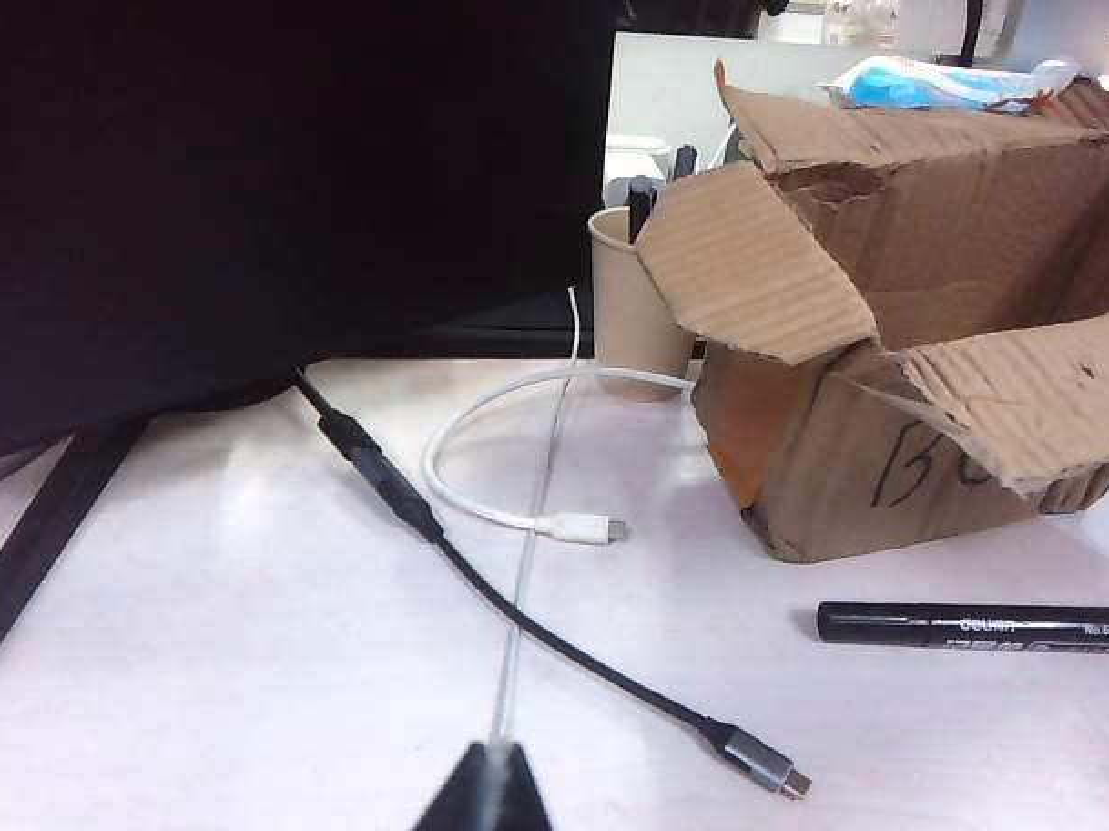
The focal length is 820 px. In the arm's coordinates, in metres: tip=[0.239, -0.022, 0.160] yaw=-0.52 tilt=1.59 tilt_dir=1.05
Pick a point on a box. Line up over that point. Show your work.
Box: pixel (915, 290)
Going straight down, the gripper lands: below the image
Error right in the image ≈ 0.166 m
Error up in the image ≈ 0.312 m
Image right, in the arm's axes = (cos(yaw), sin(yaw)) = (cos(-0.52), sin(-0.52)) = (0.868, -0.497)
Image up, in the arm's axes = (-sin(yaw), cos(yaw)) = (0.497, 0.868)
Move = error right * image right + error up * image up = 0.166 * (0.868, -0.497) + 0.312 * (0.497, 0.868) = (0.299, 0.188) m
Target = tip + move = (0.239, -0.022) + (0.299, 0.188) = (0.538, 0.166) m
Length of the move = sqrt(0.299^2 + 0.188^2) = 0.353 m
Lined up before the move (within 0.02 m)? 0.353 >= 0.02, so no
